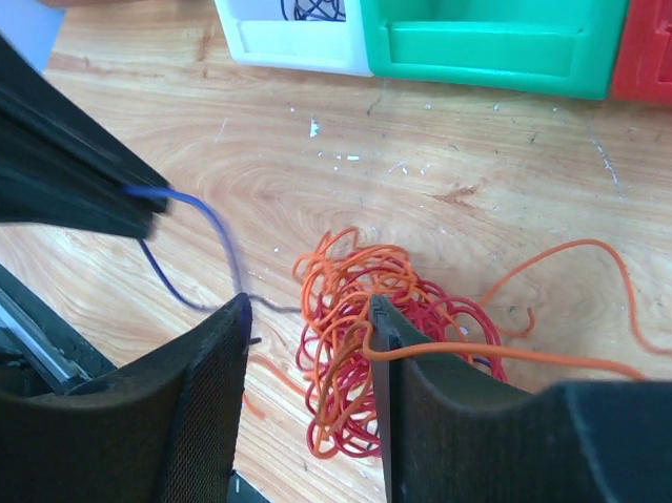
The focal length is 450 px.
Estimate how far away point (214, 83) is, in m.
0.381
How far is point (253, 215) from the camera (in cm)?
32.2
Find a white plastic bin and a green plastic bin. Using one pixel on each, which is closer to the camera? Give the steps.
White plastic bin: pixel (319, 46), depth ~ 27.0 cm
Green plastic bin: pixel (535, 46), depth ~ 19.4 cm
Comparison: 19.4 < 27.0
Answer: green plastic bin
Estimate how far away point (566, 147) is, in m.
0.218
